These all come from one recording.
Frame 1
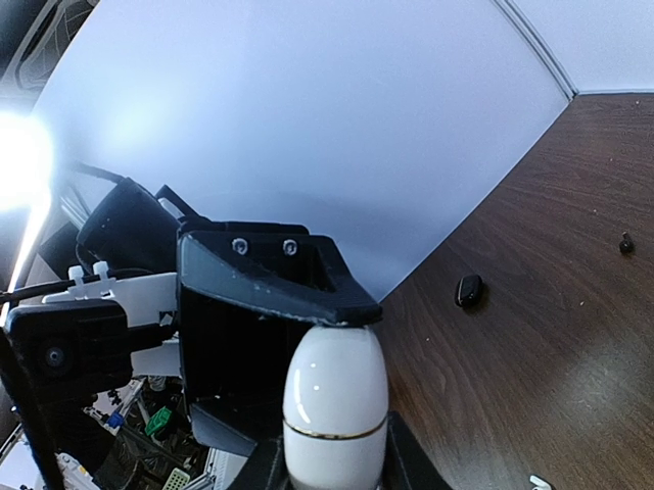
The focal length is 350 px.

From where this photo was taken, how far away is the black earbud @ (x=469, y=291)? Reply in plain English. The camera sees the black earbud @ (x=469, y=291) at a depth of 0.477 m.
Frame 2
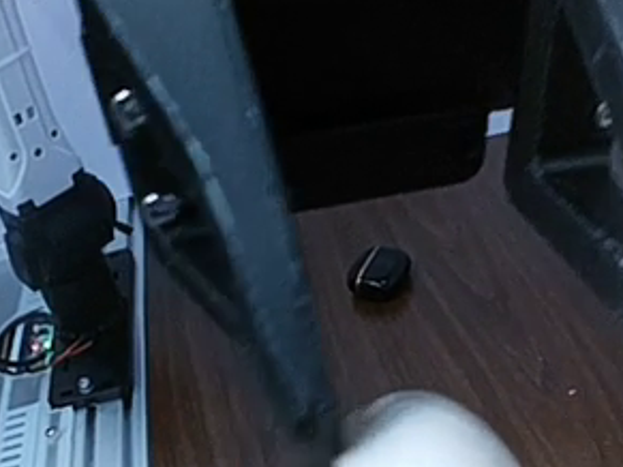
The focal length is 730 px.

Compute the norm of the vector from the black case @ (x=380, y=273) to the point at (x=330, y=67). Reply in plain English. distance from the black case @ (x=380, y=273) to the point at (x=330, y=67) is roughly 0.449 m
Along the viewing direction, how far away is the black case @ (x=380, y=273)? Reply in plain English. The black case @ (x=380, y=273) has a depth from the camera of 0.569 m.
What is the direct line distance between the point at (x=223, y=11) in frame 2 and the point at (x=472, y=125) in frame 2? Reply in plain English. Measured point to point, the point at (x=223, y=11) in frame 2 and the point at (x=472, y=125) in frame 2 are 0.067 m apart.
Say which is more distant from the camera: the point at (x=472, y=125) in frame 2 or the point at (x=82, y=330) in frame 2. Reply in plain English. Between the point at (x=472, y=125) in frame 2 and the point at (x=82, y=330) in frame 2, the object deeper in the scene is the point at (x=82, y=330) in frame 2.
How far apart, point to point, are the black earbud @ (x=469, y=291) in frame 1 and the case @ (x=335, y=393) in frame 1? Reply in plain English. The actual distance between the black earbud @ (x=469, y=291) in frame 1 and the case @ (x=335, y=393) in frame 1 is close to 0.460 m.
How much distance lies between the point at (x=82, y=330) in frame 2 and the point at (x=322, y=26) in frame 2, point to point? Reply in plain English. Straight-line distance, the point at (x=82, y=330) in frame 2 to the point at (x=322, y=26) in frame 2: 0.508 m.
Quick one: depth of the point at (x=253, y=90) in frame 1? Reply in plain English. The z-distance from the camera to the point at (x=253, y=90) in frame 1 is 0.621 m.
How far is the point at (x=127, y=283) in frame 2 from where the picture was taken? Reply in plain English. From the lens, the point at (x=127, y=283) in frame 2 is about 0.645 m away.
